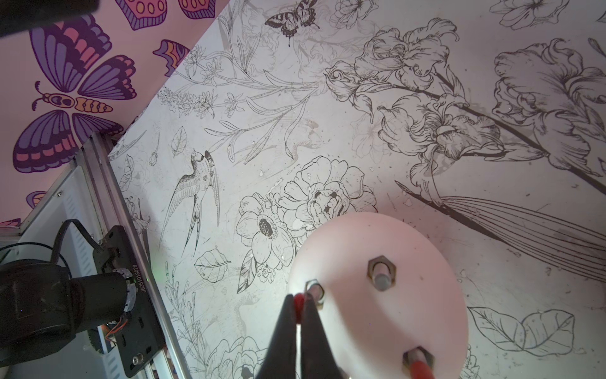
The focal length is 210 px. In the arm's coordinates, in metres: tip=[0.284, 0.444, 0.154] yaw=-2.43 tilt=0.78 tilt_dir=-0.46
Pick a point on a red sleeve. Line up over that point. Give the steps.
Red sleeve: at (298, 301)
Going straight down, the gripper lands at: (315, 294)
Offset right in the picture ≈ 0.000 m
Offset up in the picture ≈ 0.004 m
Picture right, in the arm's axes = (cos(yaw), sin(yaw)) = (cos(-2.43), sin(-2.43)) = (-0.757, -0.653)
Picture up, in the arm's axes = (-sin(yaw), cos(yaw)) = (0.653, -0.757)
Move = offset right · picture right + offset up · picture up = 0.000 · (-0.757, -0.653) + 0.004 · (0.653, -0.757) = (0.003, -0.003) m
Target = tip + move = (0.284, 0.444) + (0.003, -0.003) = (0.287, 0.441) m
Length of the move = √(0.003² + (-0.003)²) = 0.004 m
Lined up already (within 0.02 m)? 0.004 < 0.02, so yes
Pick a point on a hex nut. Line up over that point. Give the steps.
Hex nut: at (372, 265)
Going straight down, the gripper lands at: (315, 294)
Offset right in the picture ≈ 0.031 m
Offset up in the picture ≈ 0.016 m
Picture right, in the arm's axes = (cos(yaw), sin(yaw)) = (cos(-2.43), sin(-2.43)) = (-0.757, -0.653)
Picture up, in the arm's axes = (-sin(yaw), cos(yaw)) = (0.653, -0.757)
Move = offset right · picture right + offset up · picture up = 0.031 · (-0.757, -0.653) + 0.016 · (0.653, -0.757) = (-0.013, -0.032) m
Target = tip + move = (0.284, 0.444) + (-0.013, -0.032) = (0.271, 0.412) m
Length of the move = √((-0.013)² + (-0.032)²) = 0.035 m
Lined up already (within 0.02 m)? 0.035 ≥ 0.02, so no
